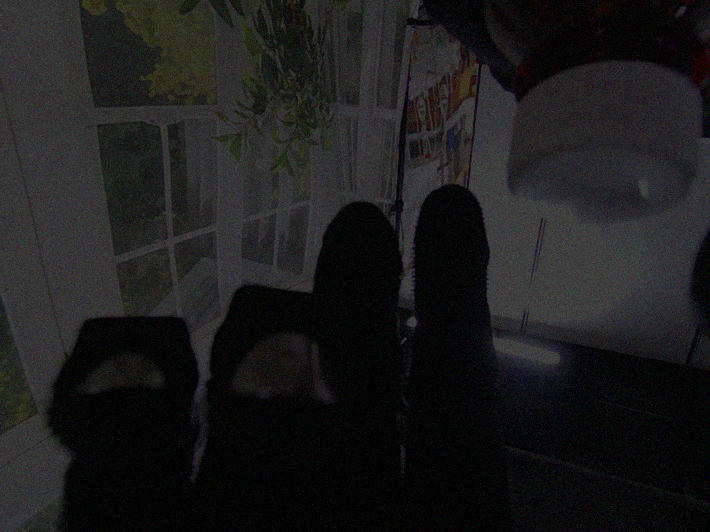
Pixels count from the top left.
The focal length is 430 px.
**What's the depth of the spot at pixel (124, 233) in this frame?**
Somewhere near 52.4 centimetres.

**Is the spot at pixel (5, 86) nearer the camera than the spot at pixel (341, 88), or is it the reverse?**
That's the spot at pixel (5, 86).

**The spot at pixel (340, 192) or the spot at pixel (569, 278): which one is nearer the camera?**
The spot at pixel (340, 192) sits closer.

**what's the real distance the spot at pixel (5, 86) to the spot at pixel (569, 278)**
I'd say 334.5 centimetres.

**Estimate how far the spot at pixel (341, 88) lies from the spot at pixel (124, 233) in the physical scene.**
I get 62.7 centimetres.

